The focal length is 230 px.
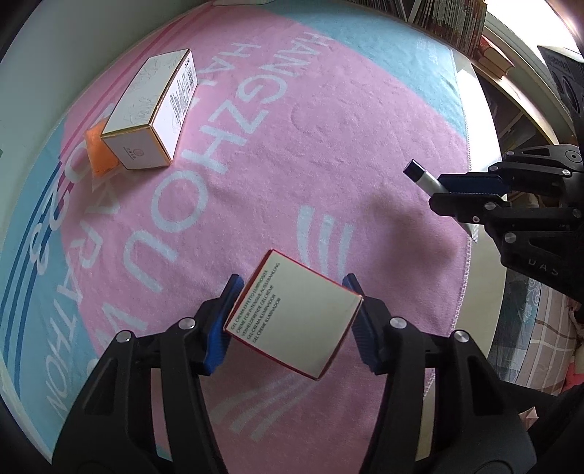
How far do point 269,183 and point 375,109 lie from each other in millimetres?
130

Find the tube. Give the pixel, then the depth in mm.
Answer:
[420,175], 137 mm

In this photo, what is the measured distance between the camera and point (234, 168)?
159mm

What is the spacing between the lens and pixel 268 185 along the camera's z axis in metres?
0.155

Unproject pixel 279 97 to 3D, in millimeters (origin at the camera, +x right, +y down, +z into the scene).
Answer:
(-13, -121, 184)

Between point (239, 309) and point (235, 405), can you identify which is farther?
point (235, 405)

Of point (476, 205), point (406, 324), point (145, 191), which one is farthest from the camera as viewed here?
point (145, 191)

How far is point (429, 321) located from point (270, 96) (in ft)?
0.751

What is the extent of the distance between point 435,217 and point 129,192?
9.85 inches

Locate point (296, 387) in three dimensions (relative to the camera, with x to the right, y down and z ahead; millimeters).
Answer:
(3, 99, 115)

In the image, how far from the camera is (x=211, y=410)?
0.106m

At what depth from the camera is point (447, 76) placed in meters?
0.232

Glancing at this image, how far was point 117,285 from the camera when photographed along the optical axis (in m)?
0.127

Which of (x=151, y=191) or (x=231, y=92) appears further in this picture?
(x=231, y=92)

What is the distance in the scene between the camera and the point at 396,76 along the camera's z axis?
0.210 m

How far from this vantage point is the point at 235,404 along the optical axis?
10.9cm

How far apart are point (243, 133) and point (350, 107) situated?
10.2 cm

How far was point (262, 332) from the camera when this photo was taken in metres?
0.079
